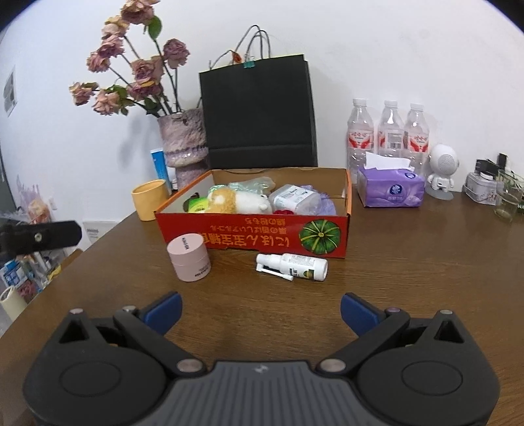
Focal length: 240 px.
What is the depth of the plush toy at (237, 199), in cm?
44.1
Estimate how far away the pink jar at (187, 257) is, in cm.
35.0
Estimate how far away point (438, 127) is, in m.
0.462
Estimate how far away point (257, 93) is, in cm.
46.3
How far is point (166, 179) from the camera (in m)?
0.686
